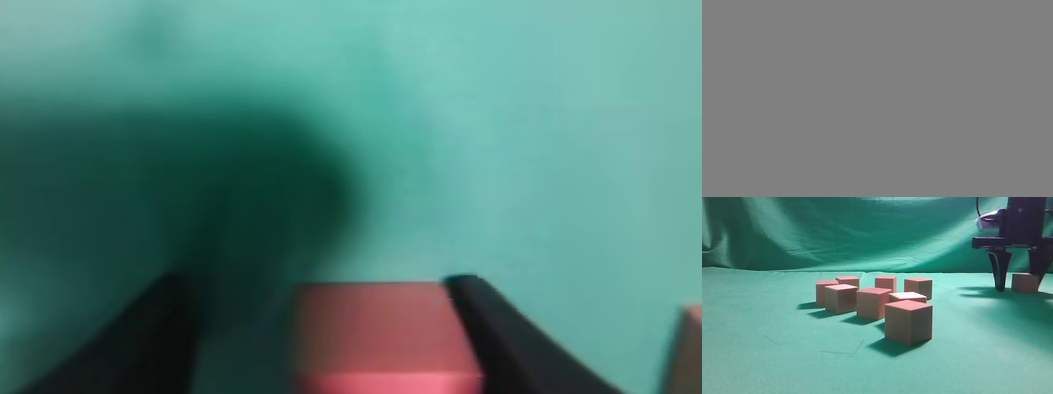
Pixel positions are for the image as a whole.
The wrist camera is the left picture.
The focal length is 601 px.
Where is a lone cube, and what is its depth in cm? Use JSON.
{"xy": [384, 363], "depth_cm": 9.7}
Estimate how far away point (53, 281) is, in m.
0.12
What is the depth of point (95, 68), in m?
0.11
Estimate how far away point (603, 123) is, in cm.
11.3
